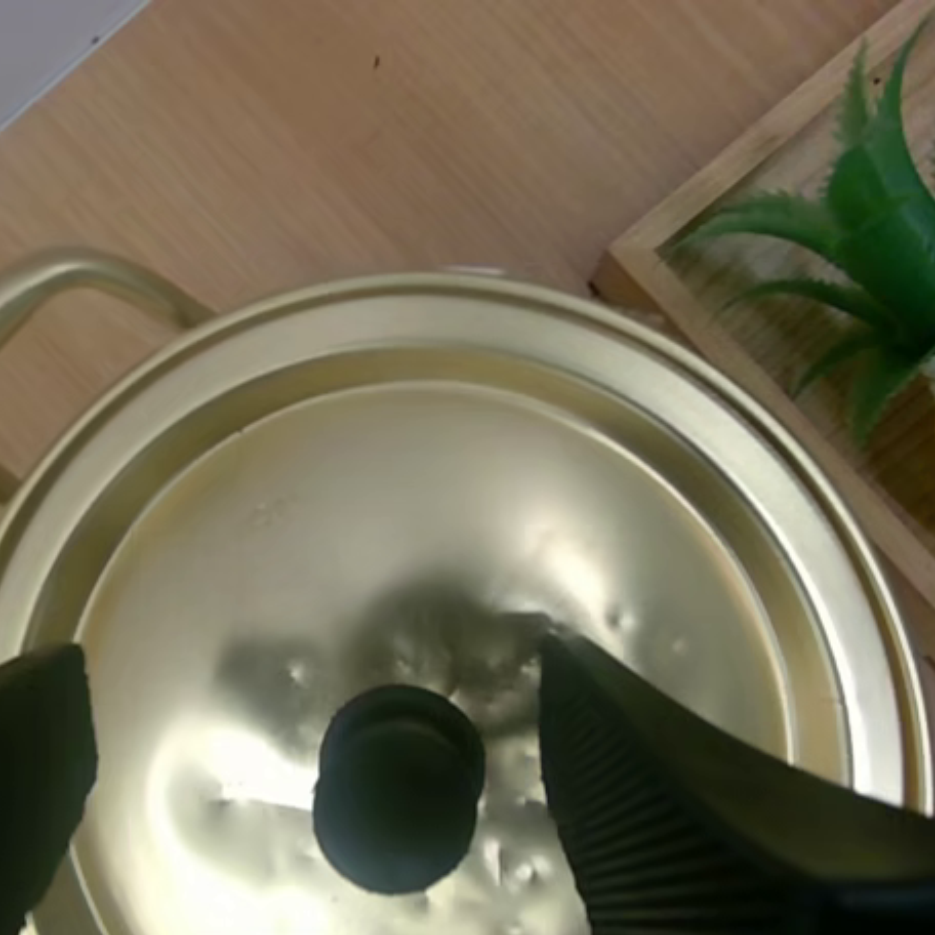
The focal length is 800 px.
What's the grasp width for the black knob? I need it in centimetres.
I'd put it at 2.3 cm.
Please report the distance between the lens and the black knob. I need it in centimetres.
11.2 cm, roughly.
